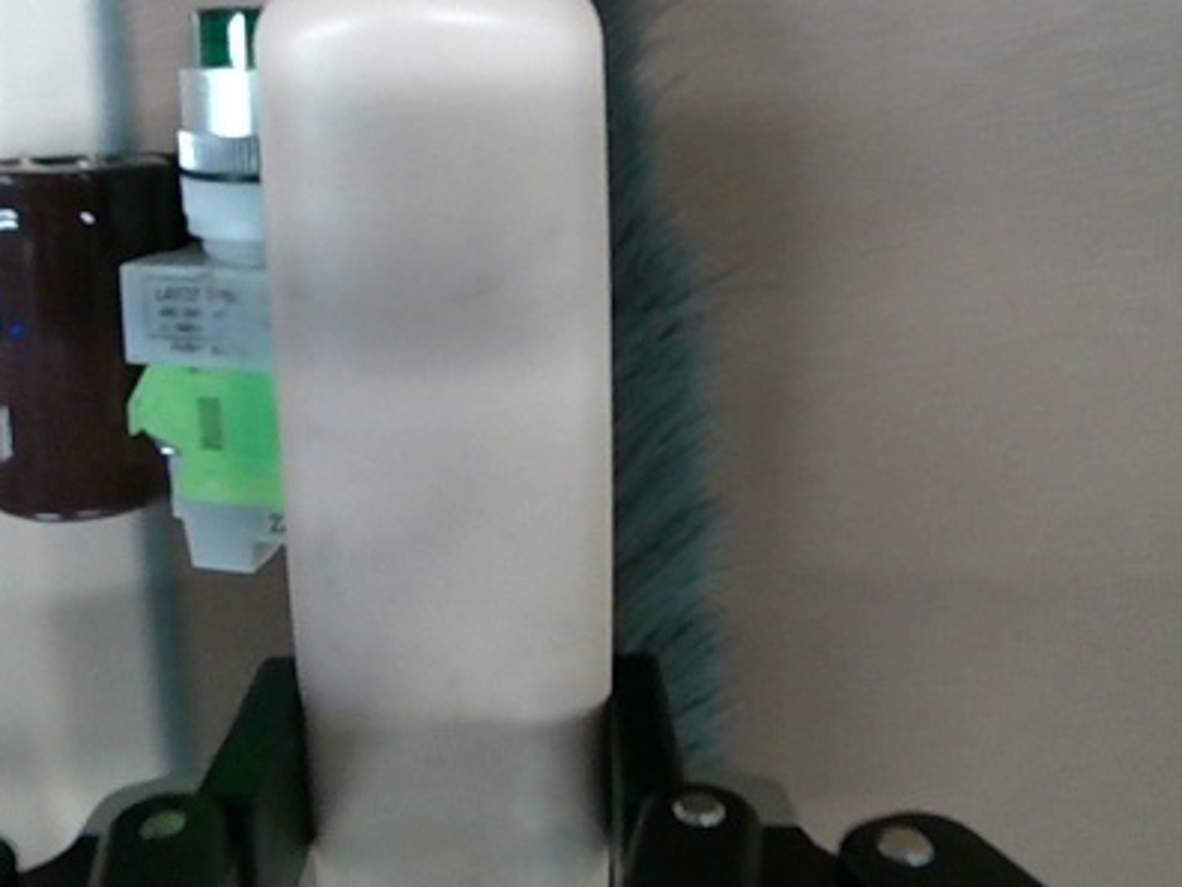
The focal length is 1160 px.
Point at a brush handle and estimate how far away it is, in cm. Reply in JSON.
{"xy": [431, 79], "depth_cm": 12.4}
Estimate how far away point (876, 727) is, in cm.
17.7
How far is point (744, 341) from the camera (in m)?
0.170
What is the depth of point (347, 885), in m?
0.144
